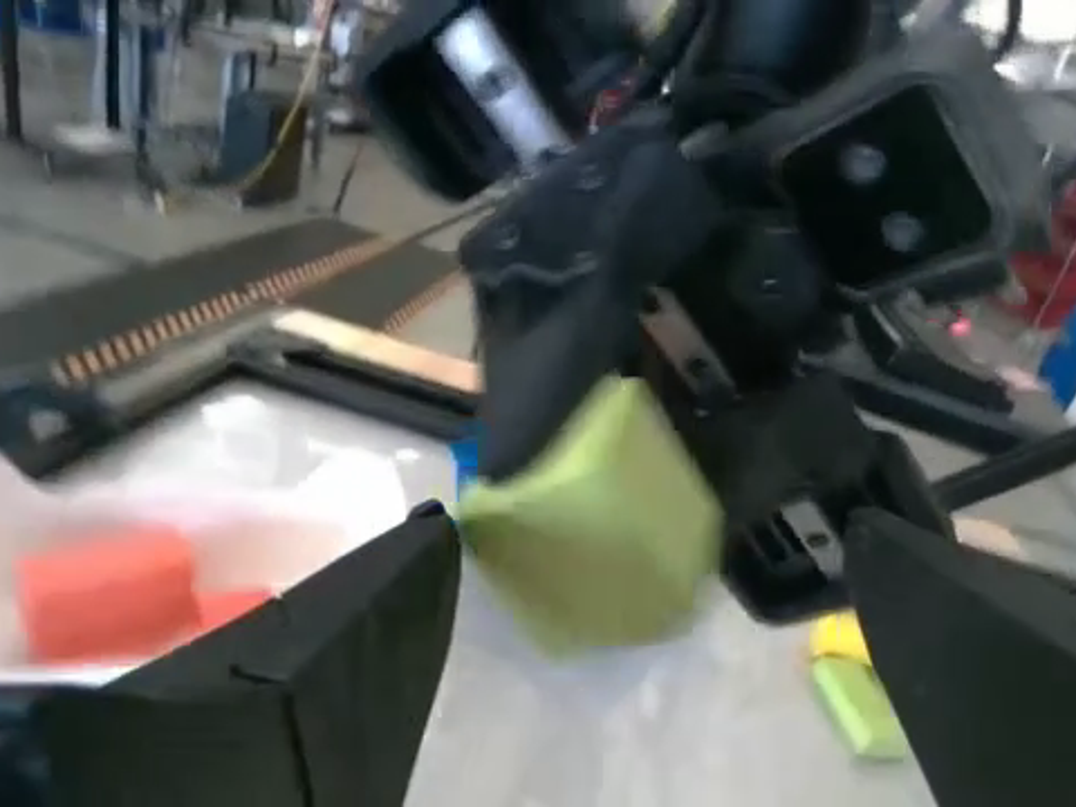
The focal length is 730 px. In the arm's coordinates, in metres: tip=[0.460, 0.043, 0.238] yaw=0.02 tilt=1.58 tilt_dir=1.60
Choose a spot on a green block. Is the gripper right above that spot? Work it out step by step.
Green block: pixel (586, 521)
Spot straight below the gripper: (654, 547)
Offset right in the image: about -0.011 m
Offset up in the image: about -0.002 m
Image right, in the arm's axes = (cos(yaw), sin(yaw)) = (cos(0.02), sin(0.02)) = (1.000, 0.020)
Image up, in the arm's axes = (-sin(yaw), cos(yaw)) = (-0.020, 1.000)
Move = offset right * image right + offset up * image up = -0.011 * (1.000, 0.020) + (-0.002) * (-0.020, 1.000) = (-0.011, -0.002) m
Target = tip + move = (0.460, 0.043) + (-0.011, -0.002) = (0.449, 0.041) m
Length of the move = sqrt((-0.011)^2 + (-0.002)^2) = 0.011 m
Lined up (within 0.02 m)? 0.011 < 0.02, so yes
